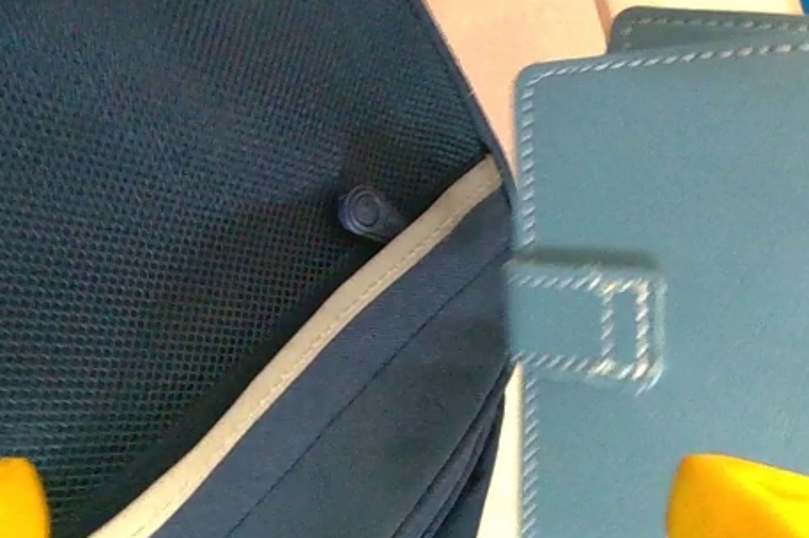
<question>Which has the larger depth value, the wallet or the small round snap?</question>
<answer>The small round snap</answer>
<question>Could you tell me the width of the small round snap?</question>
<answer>1.8 centimeters</answer>
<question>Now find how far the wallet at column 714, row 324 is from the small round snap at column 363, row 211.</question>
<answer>8.6 centimeters</answer>
